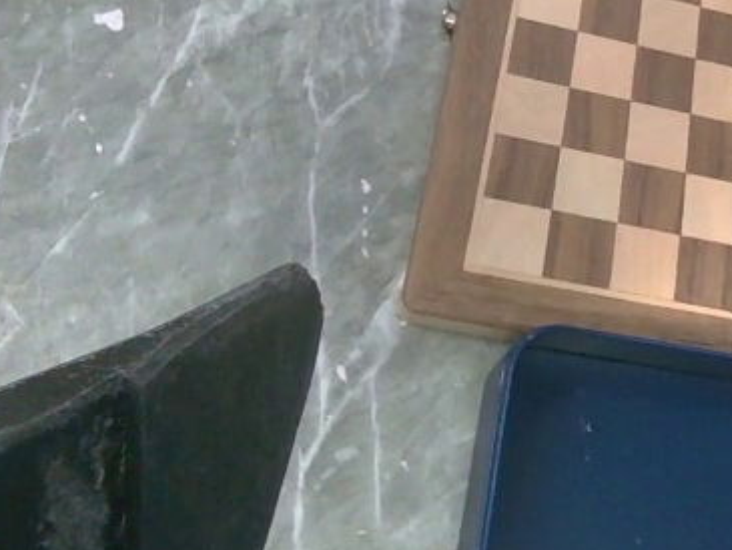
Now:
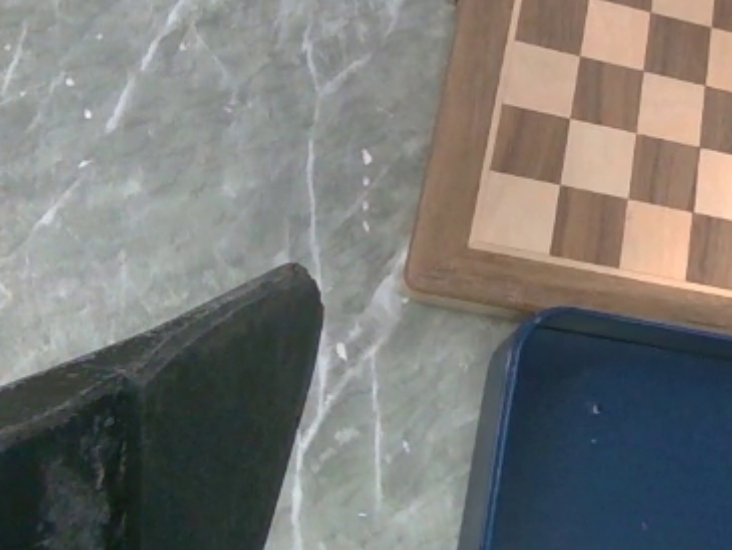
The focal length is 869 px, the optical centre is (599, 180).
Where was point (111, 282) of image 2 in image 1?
[120, 307]
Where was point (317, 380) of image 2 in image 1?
[317, 399]
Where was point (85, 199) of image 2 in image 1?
[95, 229]
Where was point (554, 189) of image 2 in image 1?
[546, 214]
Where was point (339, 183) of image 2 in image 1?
[339, 211]
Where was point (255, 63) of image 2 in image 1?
[259, 98]
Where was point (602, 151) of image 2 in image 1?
[592, 177]
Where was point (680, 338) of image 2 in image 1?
[669, 355]
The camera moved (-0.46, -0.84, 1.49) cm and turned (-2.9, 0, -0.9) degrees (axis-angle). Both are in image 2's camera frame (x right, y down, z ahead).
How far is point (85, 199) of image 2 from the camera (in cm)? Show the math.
Match in image 1: (95, 229)
Lens distortion: small
Corrected for the turn = (95, 229) rotated by (2.9, 0, 0.9) degrees = (95, 177)
Disparity in y = 177 − 199 = -22 px
Pixels from centre = 177 − 180 = -3 px
Depth = (focal length × move down − pixels from centre × move ahead) / disparity = (869 × (-0.84) − (-3) × 1.49) / (-22) = (-729.96 − (-4.47)) / (-22) = -725.49 / (-22) = 33.0 cm
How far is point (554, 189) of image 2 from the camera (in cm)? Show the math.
Match in image 1: (546, 214)
Lens distortion: small
Corrected for the turn = (546, 214) rotated by (2.9, 0, 0.9) degrees = (546, 169)
Disparity in y = 169 − 189 = -20 px
Pixels from centre = 169 − 180 = -11 px
Depth = (focal length × move down − pixels from centre × move ahead) / disparity = (869 × (-0.84) − (-11) × 1.49) / (-20) = (-729.96 − (-16.39)) / (-20) = -713.57 / (-20) = 35.7 cm
